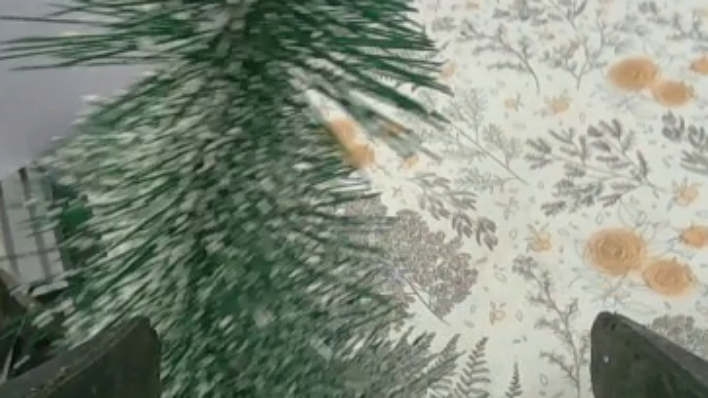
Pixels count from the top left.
[request] Give the lateral move that would center the gripper on the tree. Give it in cm.
[reply] 2.5 centimetres left
